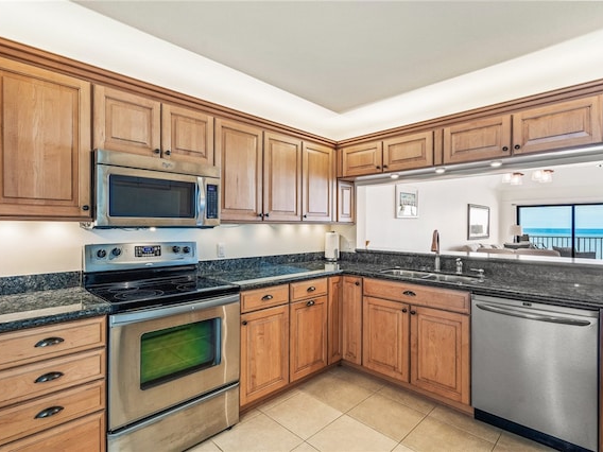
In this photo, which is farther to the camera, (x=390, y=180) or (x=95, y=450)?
(x=390, y=180)

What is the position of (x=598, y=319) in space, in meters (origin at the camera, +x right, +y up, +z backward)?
(1.70, -0.54, -1.91)

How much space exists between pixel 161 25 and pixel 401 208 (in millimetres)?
3896

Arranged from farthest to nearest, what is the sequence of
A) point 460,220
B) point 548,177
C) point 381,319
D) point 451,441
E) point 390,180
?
point 460,220, point 548,177, point 390,180, point 381,319, point 451,441

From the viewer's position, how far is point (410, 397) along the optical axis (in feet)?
8.80

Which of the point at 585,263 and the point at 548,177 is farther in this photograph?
the point at 548,177

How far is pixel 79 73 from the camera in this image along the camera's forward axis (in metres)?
1.84

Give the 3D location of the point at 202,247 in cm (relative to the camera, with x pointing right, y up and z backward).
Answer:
(-87, -19, -276)

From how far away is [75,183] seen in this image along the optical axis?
1.83 metres

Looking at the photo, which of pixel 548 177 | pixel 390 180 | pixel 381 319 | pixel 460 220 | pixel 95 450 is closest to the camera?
pixel 95 450

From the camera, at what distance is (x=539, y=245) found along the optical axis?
745 centimetres

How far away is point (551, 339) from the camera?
6.69ft

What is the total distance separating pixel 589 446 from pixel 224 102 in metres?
3.54

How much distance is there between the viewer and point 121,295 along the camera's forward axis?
6.10 ft

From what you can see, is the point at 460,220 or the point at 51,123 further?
the point at 460,220

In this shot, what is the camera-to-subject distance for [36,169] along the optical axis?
5.59ft

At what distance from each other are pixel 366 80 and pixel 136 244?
2192mm

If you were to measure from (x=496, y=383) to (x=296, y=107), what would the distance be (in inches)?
112

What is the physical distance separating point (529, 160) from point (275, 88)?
2159 mm

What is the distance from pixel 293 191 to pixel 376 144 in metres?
0.97

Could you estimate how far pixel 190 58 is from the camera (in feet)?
7.59

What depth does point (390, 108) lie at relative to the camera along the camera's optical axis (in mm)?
3245

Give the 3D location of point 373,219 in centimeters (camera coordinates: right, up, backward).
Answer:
(97, 9, -439)
